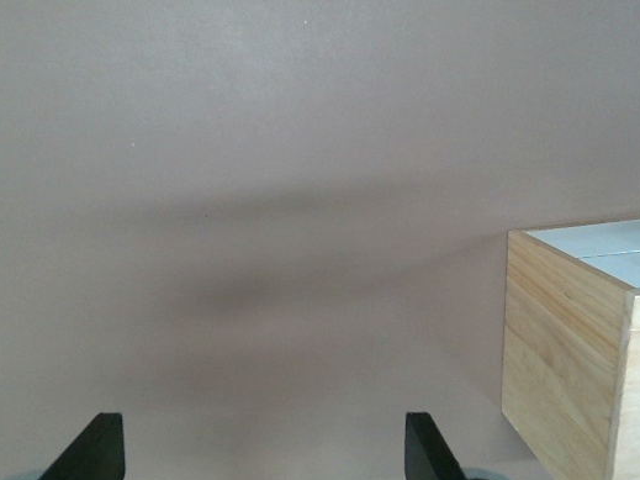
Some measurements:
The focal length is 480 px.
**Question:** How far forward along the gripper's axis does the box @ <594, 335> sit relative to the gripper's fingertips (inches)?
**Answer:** Estimated 10.4 in.

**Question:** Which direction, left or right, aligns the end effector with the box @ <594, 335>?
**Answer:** Hmm, right.

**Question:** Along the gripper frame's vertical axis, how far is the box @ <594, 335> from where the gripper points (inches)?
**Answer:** You'd move 1.8 in down.

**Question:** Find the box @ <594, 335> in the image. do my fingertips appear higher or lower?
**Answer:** The fingertips are lower in the image.

